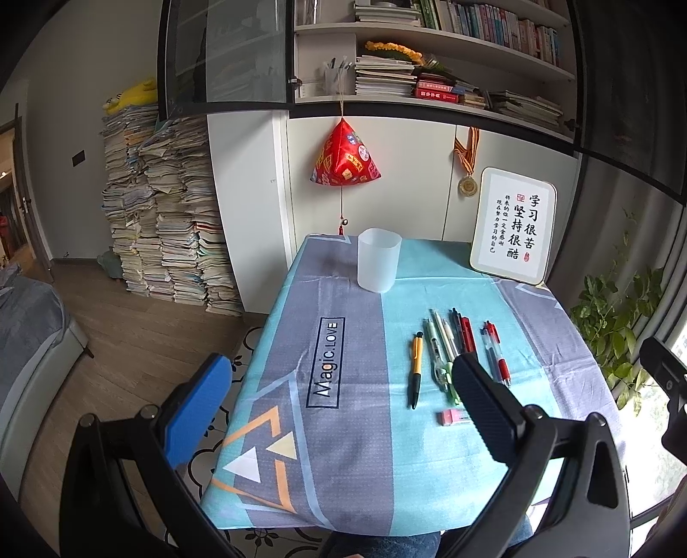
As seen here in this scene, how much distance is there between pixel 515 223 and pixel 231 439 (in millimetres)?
643

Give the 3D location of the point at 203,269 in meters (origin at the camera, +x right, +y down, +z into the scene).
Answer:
(-0.650, -0.048, 1.084)

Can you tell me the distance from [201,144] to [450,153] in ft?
2.73

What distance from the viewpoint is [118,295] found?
125.8 centimetres

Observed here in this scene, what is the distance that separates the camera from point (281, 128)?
2.291 feet

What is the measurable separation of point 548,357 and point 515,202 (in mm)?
338

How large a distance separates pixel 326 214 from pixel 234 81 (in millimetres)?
537

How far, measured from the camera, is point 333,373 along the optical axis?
0.33 m

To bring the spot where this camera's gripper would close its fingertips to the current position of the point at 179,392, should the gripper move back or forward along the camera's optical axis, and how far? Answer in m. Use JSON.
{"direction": "back", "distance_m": 0.057}

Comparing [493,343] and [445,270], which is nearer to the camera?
[493,343]

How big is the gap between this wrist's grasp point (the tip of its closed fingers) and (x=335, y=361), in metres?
0.23

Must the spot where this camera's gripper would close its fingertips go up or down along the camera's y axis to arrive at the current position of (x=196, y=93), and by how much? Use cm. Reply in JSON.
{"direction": "up", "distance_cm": 34.7}

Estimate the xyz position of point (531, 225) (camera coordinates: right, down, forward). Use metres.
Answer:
(0.415, -0.123, 0.470)

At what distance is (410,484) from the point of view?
0.21m

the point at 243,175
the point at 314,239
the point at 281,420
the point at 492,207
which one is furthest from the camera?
the point at 243,175

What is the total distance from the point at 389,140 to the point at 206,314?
1115mm

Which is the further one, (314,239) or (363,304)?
(314,239)

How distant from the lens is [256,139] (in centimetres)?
67.5

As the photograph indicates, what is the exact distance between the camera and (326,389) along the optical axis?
307 mm

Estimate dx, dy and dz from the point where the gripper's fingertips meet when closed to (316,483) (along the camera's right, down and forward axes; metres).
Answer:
(-0.029, 0.174, 0.080)

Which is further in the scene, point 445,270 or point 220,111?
point 445,270

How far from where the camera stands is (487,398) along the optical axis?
0.07m

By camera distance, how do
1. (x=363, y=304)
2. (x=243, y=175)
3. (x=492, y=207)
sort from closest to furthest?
(x=363, y=304) < (x=492, y=207) < (x=243, y=175)

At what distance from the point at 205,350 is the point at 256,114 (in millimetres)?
937

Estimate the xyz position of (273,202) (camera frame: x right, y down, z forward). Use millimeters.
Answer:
(-227, -248, 792)

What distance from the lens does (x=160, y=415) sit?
6.1 centimetres

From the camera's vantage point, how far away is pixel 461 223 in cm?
82.7
